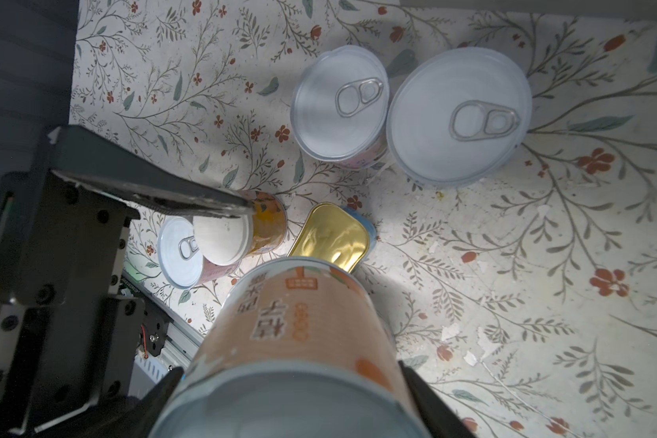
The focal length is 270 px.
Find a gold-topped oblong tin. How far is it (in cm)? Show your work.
Pixel: (331, 236)
Edge pixels: (303, 227), (373, 247)
Apparent size = sqrt((373 - 303)^2 + (247 - 227)^2) = 73 px
Real size: about 5.9 cm
Distance = focal length * real size / apparent size = 270 * 5.9 / 73 = 21.8 cm
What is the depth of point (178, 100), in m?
0.353
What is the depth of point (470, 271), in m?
0.213
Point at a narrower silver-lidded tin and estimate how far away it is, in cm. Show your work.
Pixel: (339, 119)
Edge pixels: (292, 102), (387, 110)
Apparent size = sqrt((387 - 292)^2 + (110 - 102)^2) = 95 px
Real size: about 7.3 cm
Distance = focal length * real size / apparent size = 270 * 7.3 / 95 = 20.7 cm
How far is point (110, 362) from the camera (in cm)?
14.1
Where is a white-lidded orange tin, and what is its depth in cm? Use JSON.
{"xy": [263, 227], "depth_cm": 24.7}
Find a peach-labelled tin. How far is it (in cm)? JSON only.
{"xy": [297, 328], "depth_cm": 6.9}
